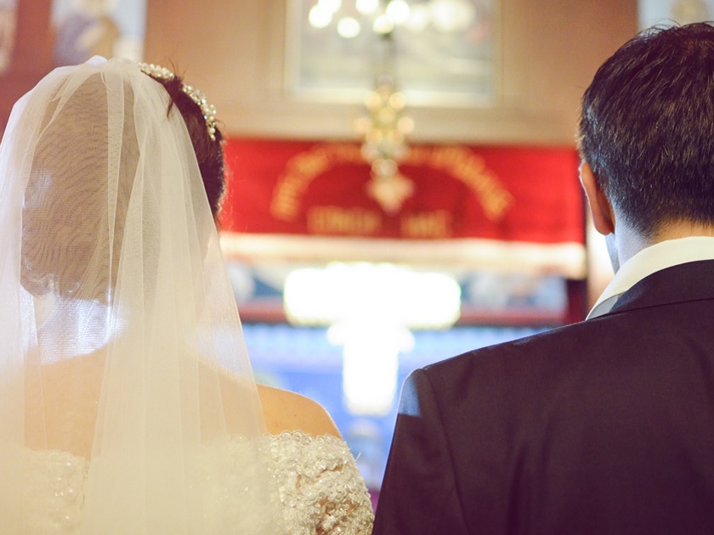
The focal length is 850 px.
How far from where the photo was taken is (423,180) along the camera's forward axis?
512cm

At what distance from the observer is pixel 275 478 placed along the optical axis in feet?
5.34

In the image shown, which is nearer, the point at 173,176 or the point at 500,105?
the point at 173,176

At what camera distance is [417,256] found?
16.5ft

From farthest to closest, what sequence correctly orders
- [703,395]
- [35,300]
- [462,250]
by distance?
[462,250]
[35,300]
[703,395]

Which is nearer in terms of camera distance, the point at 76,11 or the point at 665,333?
the point at 665,333

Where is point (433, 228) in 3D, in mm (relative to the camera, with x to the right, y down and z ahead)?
(451, -229, 5045)

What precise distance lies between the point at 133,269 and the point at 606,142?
2.99 feet

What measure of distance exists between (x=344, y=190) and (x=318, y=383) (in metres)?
1.20

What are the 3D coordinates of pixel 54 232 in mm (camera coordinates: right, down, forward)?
(-566, -66, 1640)

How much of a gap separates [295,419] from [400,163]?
3578mm

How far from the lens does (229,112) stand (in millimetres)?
5294

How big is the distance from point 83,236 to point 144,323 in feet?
0.65

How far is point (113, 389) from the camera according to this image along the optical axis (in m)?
1.56

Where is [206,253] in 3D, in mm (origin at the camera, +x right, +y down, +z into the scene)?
(-309, -29, 1788)

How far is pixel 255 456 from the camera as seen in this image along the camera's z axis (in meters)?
1.60

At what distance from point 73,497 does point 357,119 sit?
3.98m

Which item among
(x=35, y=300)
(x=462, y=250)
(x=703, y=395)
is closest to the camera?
(x=703, y=395)

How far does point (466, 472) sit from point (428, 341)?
167 inches

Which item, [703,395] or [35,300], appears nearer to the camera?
[703,395]

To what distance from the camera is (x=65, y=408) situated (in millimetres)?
1556

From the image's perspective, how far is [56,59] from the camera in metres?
5.46

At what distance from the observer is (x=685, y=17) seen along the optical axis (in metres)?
5.37
